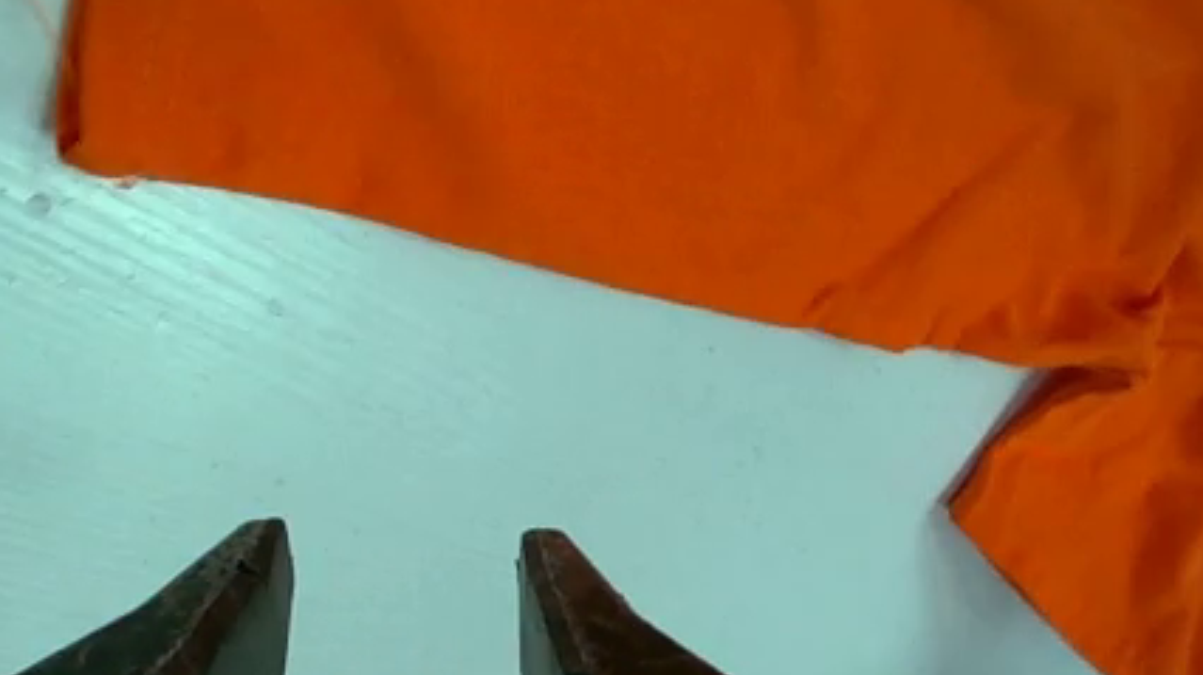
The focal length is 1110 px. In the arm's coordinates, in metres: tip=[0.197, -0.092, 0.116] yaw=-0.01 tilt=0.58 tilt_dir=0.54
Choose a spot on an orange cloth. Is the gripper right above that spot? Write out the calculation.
Orange cloth: at (955, 43)
Going straight down, the gripper lands at: (176, 260)
Gap right in the picture ≈ 0.207 m
Gap up in the picture ≈ 0.018 m
Picture right, in the arm's axes = (cos(yaw), sin(yaw)) = (cos(-0.01), sin(-0.01)) = (1.000, -0.010)
Picture up, in the arm's axes = (-sin(yaw), cos(yaw)) = (0.010, 1.000)
Move = gap right × picture right + gap up × picture up = 0.207 × (1.000, -0.010) + 0.018 × (0.010, 1.000) = (0.207, 0.016) m
Goal = tip + move = (0.197, -0.092) + (0.207, 0.016) = (0.404, -0.076) m
Distance to move = √(0.207² + 0.016²) = 0.208 m
Lined up (within 0.02 m)? 0.208 ≥ 0.02, so no
